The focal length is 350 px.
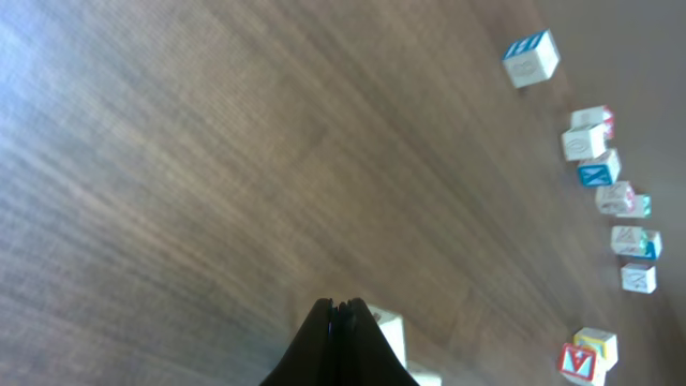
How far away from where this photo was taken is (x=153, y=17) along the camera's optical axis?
0.449ft

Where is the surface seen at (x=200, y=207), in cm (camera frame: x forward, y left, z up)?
(14.5, 6.0, -0.6)

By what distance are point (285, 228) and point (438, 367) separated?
0.15 meters

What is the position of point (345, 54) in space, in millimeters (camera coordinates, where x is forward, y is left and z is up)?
(195, -1, 79)

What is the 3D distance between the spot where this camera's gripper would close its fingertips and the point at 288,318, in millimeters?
81

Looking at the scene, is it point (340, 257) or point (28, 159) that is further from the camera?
point (340, 257)

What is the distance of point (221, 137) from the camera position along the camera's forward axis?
0.497ft

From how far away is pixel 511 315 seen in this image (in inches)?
11.57

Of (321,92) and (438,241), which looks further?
(438,241)

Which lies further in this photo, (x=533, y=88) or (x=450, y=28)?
(x=533, y=88)

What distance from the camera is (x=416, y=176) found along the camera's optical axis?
8.94 inches

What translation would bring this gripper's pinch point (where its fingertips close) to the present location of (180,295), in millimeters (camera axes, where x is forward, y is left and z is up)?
(44, 64, -7)

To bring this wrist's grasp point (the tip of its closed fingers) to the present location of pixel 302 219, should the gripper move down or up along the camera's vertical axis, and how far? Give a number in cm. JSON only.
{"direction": "up", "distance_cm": 2.1}

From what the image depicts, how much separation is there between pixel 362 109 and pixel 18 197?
15.5cm

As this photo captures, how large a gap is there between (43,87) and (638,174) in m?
0.59

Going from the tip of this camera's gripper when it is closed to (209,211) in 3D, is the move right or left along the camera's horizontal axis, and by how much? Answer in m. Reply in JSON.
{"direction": "left", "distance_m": 0.056}

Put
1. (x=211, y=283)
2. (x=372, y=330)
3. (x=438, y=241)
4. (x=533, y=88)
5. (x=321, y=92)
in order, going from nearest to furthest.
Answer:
(x=372, y=330) → (x=211, y=283) → (x=321, y=92) → (x=438, y=241) → (x=533, y=88)

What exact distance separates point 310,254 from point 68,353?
0.10 meters

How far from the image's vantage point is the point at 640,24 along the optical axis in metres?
0.32

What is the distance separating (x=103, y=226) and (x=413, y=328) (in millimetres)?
178

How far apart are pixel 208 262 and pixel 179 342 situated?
3.3cm

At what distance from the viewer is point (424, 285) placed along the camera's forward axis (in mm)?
228

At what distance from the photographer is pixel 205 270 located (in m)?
0.14

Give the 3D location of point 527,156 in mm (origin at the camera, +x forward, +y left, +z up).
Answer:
(322, -171, 35)

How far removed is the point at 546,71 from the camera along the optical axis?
0.28 m

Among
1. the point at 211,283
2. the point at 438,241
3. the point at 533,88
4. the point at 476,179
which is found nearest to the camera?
the point at 211,283

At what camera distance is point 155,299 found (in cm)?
13.4
